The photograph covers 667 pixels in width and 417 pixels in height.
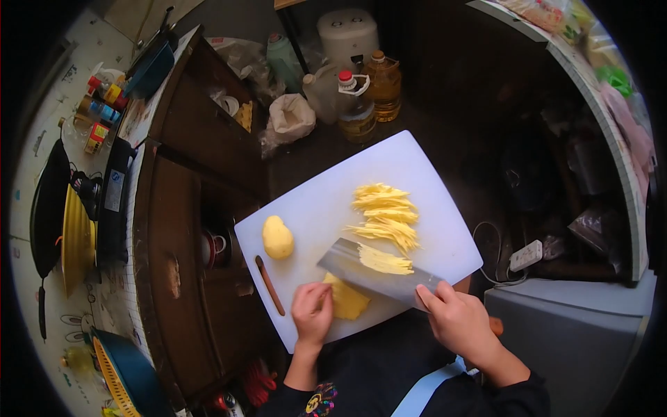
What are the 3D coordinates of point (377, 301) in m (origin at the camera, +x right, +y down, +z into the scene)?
(0.074, 0.148, 0.368)

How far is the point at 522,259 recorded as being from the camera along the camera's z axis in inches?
21.71

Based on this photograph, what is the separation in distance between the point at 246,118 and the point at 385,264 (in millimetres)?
940

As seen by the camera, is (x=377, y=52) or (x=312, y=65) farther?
(x=312, y=65)

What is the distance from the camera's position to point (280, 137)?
0.841 m

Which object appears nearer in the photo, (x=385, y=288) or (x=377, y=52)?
(x=385, y=288)

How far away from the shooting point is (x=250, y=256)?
44.3 centimetres

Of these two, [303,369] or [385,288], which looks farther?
[303,369]

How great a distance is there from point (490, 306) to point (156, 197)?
102.4 cm

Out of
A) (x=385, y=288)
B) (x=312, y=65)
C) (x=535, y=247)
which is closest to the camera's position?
(x=385, y=288)

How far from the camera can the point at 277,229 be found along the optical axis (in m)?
0.387

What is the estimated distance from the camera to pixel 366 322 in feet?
1.225

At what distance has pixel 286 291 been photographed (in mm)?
404

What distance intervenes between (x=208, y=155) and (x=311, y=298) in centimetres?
49.3

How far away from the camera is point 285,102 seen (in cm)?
81.6

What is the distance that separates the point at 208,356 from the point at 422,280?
471 millimetres

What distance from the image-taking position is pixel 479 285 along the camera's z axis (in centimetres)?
66.3

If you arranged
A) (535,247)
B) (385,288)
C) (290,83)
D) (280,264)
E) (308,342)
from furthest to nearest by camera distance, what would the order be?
(290,83) → (535,247) → (280,264) → (308,342) → (385,288)

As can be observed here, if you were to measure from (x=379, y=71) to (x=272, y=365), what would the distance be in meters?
1.165

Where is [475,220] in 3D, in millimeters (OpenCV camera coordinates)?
(542, -1, 715)

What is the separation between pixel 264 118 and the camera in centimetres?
97.8

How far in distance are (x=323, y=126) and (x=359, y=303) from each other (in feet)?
2.569

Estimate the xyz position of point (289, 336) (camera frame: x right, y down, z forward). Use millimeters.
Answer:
(-101, 247, 403)
